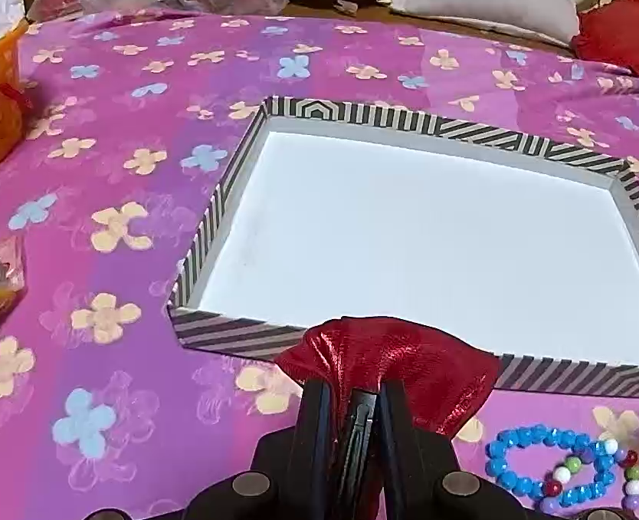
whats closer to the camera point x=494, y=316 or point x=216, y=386 point x=216, y=386
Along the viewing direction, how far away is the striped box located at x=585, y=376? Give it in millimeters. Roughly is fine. 219
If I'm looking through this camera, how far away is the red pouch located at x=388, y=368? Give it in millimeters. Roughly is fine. 118
